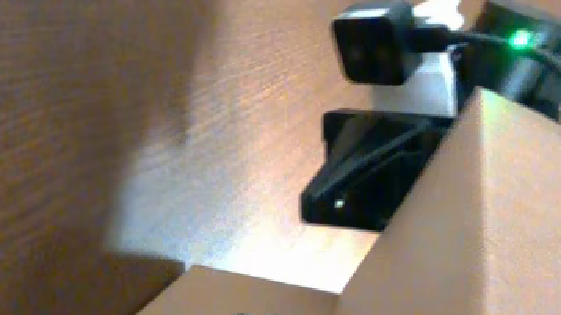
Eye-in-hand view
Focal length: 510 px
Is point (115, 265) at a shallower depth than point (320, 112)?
Yep.
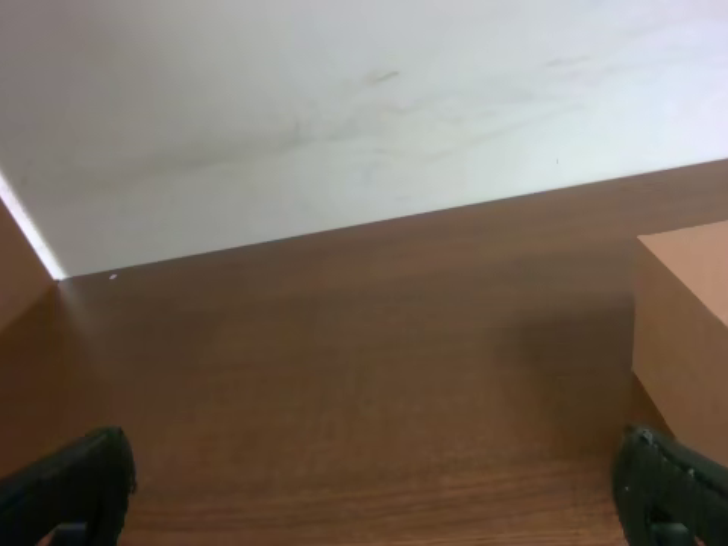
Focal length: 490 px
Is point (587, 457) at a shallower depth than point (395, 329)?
Yep.
